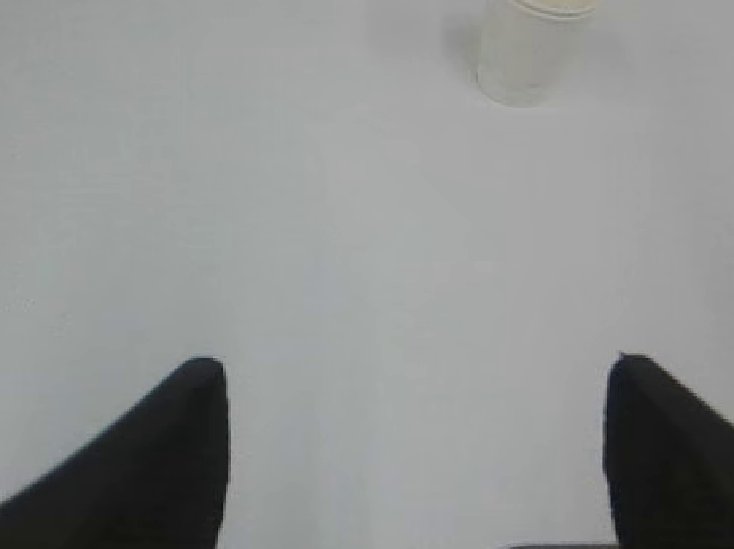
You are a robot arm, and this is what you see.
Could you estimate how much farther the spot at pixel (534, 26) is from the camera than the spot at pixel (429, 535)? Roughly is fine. roughly 0.09 meters
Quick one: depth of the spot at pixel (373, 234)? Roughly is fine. roughly 0.45 meters
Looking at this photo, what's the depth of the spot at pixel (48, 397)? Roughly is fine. roughly 0.38 meters
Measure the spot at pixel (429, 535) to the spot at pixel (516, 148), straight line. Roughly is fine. roughly 0.25 meters
